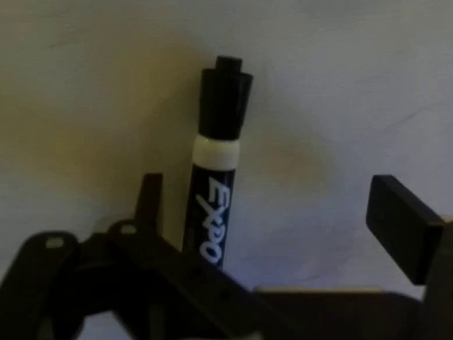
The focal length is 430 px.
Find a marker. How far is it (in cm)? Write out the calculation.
Position in the image: (215, 156)
Opposite edges: (193, 157), (237, 164)
Apparent size = √((237 − 193)² + (164 − 157)²) = 45 px
Physical size ≈ 1.6 cm
Depth = focal length × physical size ÷ apparent size = 430 × 1.6 ÷ 45 = 15.3 cm
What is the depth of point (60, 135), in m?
0.16
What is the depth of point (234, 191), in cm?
17.2
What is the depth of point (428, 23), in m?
0.16
